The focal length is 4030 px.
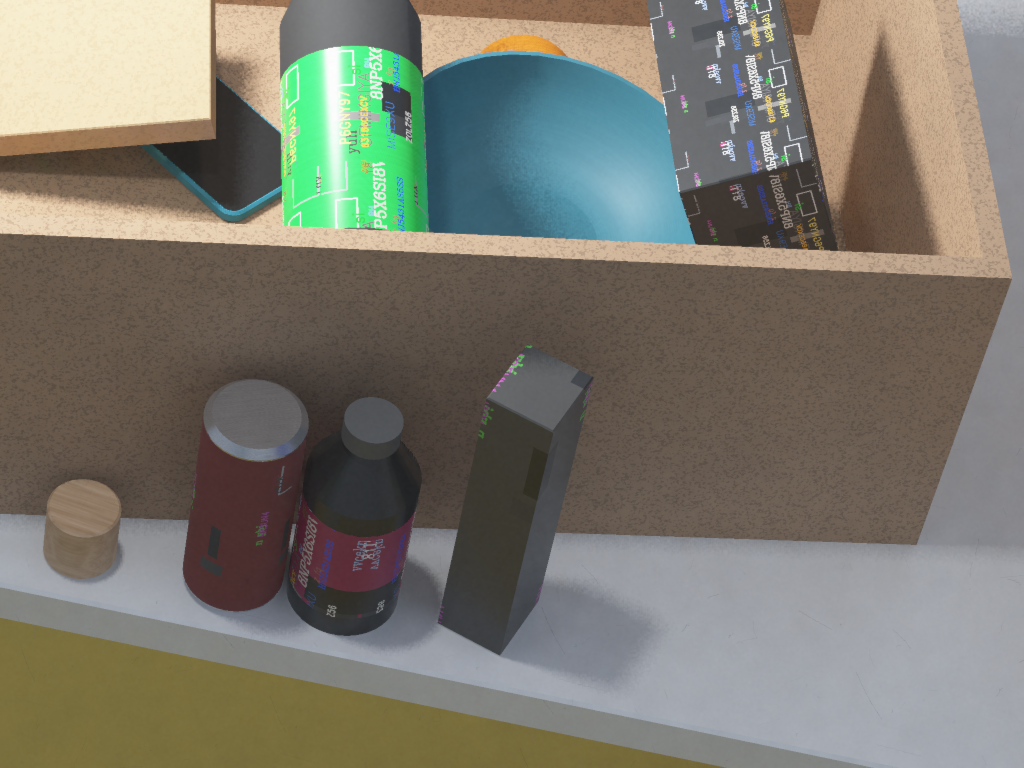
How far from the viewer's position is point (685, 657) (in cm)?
212.7

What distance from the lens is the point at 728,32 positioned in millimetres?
2164

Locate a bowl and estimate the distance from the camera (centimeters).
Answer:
(548, 152), 225.5 centimeters

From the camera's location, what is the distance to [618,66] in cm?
240.1

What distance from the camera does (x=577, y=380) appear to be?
1.99m

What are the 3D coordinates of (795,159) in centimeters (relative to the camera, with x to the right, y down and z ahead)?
(14.6, -11.6, 207.4)

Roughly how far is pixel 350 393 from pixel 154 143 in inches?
10.28

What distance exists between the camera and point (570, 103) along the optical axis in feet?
7.39

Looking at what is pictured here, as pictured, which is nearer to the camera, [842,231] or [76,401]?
[76,401]

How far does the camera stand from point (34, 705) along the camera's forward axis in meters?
3.16

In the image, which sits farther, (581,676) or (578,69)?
(578,69)

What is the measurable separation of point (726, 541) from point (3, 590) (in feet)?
1.28

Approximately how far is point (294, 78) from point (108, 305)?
187 mm

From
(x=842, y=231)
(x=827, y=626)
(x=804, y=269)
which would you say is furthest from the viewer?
(x=842, y=231)

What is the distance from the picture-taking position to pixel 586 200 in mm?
2246

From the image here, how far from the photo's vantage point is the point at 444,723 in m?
3.21

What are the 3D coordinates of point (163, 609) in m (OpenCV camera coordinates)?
(-0.181, 0.117, 2.098)

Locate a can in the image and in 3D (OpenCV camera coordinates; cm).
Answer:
[244, 494], at (-13.4, 5.5, 202.4)

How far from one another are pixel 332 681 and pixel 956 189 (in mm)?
415
